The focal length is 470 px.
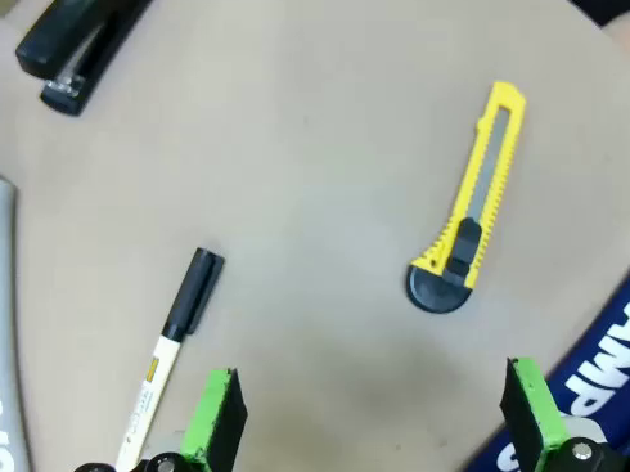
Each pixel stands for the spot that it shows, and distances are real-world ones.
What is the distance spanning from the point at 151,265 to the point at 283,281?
2.84 inches

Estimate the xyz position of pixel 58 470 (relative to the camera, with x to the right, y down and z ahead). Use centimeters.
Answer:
(-15.3, 13.4, 22.1)

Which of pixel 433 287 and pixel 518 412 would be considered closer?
pixel 518 412

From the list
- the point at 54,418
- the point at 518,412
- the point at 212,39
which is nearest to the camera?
the point at 518,412

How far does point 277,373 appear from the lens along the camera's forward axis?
236 mm

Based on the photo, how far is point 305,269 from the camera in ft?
0.803

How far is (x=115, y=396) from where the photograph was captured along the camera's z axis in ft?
0.753

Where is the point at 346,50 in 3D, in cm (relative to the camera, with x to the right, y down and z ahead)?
(1.8, -11.1, 26.5)

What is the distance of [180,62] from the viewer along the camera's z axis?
25.9 cm

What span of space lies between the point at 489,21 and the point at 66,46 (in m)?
0.258

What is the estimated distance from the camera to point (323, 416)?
0.767ft

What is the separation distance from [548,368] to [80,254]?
0.277 metres

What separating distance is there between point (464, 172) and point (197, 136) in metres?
0.153

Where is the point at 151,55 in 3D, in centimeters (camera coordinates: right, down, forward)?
(-10.0, -10.9, 25.9)

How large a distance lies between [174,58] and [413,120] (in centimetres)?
14.7

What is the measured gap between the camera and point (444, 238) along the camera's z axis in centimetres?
24.4

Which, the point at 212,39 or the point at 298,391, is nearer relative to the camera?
the point at 298,391

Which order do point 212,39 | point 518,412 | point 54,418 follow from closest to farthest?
point 518,412 → point 54,418 → point 212,39

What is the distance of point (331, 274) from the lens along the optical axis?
24.5cm

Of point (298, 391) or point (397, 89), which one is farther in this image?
point (397, 89)

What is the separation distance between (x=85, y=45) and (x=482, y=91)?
24.6 centimetres

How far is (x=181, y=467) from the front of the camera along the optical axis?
3.59 inches

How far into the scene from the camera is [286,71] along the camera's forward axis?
0.261m
